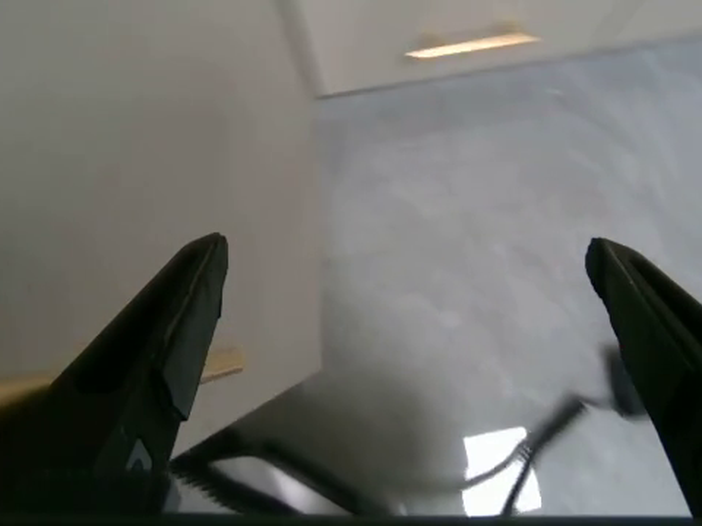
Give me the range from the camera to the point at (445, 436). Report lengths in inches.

29 in or so.

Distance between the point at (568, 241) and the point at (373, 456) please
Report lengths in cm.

47 cm

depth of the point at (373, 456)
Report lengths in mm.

Its depth is about 735 mm.

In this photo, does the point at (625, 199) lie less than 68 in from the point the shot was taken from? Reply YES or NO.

YES

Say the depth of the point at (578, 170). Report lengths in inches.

Maybe 32 in.

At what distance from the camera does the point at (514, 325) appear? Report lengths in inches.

30 in from the camera.

